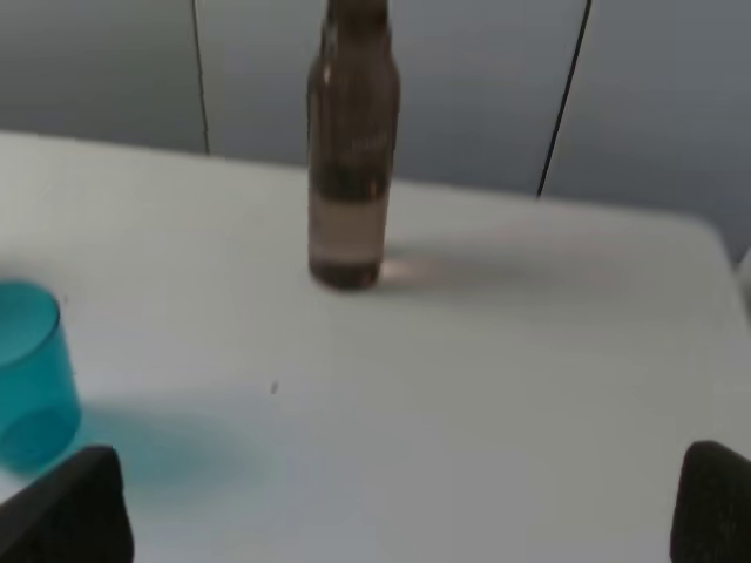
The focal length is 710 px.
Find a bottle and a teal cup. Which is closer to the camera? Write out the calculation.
Bottle: pixel (350, 154), depth ≈ 50.6 cm
Teal cup: pixel (29, 373), depth ≈ 38.3 cm
Compare the depths: 38.3 < 50.6
Closer: teal cup
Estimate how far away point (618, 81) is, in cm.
77.4
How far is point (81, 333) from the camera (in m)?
0.514
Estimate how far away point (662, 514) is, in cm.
45.8
